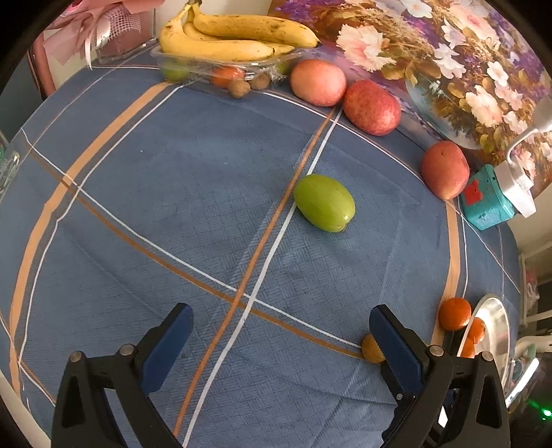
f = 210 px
1. To get to the green oval fruit at (323, 200), must the small brown fruit at (238, 88) move right or left in the picture?
right
2. To place the blue cloth at (185, 195) at the green oval fruit at (323, 200), which direction across the image would it travel, left or right?
right
3. Is the green oval fruit at (323, 200) narrow enough to fit between the fingers when they open to 8.4 cm?
yes
4. Compared to the blue cloth at (185, 195), which way vertically is the small brown fruit at (238, 88) in the image, down or up?
up
